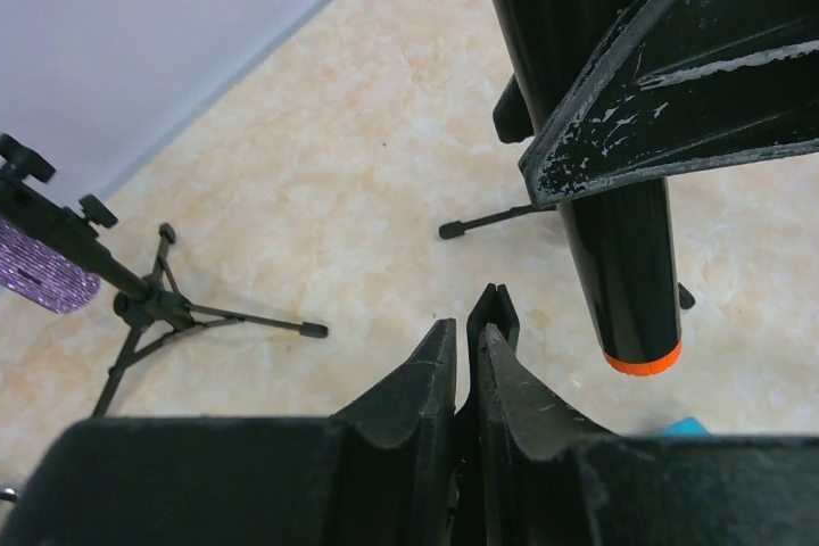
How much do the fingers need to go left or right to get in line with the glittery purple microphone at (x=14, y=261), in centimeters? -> Lining my fingers up with the glittery purple microphone at (x=14, y=261) takes a sideways move of 28.7 centimeters left.
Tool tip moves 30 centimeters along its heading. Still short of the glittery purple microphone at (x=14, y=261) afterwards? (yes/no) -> No
